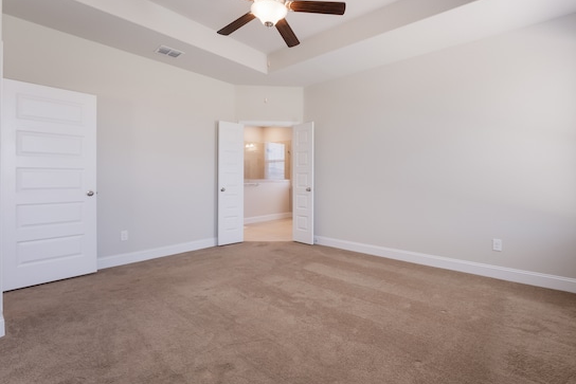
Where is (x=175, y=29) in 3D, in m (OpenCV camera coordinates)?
(-1.32, -1.94, 3.58)

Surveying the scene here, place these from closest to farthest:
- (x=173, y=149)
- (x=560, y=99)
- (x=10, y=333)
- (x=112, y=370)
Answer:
(x=112, y=370) < (x=10, y=333) < (x=560, y=99) < (x=173, y=149)

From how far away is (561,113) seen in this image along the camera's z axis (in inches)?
111

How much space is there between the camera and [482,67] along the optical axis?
3.29 meters

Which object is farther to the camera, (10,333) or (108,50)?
(108,50)

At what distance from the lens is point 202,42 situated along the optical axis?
3850mm

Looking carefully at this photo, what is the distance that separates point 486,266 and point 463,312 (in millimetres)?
1222

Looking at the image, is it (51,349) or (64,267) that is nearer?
(51,349)

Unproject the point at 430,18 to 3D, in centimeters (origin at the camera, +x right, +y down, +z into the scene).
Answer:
(147, -179, 295)

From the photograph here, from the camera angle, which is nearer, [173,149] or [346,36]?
[346,36]

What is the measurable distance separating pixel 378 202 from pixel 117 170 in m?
3.59

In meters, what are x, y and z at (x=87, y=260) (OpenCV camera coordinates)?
(-2.32, 0.80, 3.60)

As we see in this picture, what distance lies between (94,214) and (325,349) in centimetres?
314

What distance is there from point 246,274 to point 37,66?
3250mm

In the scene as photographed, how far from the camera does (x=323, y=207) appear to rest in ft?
16.6

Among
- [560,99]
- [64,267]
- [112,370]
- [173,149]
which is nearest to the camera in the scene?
[112,370]

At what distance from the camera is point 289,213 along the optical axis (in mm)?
8651

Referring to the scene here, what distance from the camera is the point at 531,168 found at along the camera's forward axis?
118 inches

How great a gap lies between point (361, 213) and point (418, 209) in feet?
2.91

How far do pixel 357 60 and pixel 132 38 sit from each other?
112 inches

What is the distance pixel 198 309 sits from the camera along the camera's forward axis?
8.51 feet

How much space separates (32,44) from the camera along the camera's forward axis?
11.0 ft

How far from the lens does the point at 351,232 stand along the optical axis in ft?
15.3
